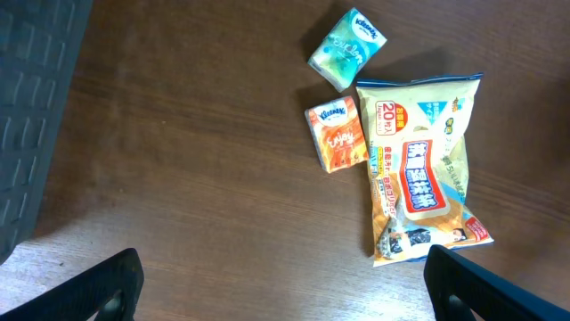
In this image, the depth of pixel (x=76, y=46) is roughly two hundred ninety-nine millimetres.
In this image, the depth of pixel (x=548, y=100) is roughly three hundred seventy-five millimetres.
In this image, the depth of pixel (x=172, y=199) is roughly three hundred thirty millimetres.
In this image, the depth of pixel (x=422, y=94) is roughly three hundred eighteen millimetres.
In this image, the depth of pixel (x=149, y=208) is roughly three hundred twenty-eight millimetres.
In this image, the depth of pixel (x=427, y=140) is roughly three hundred thirty millimetres.
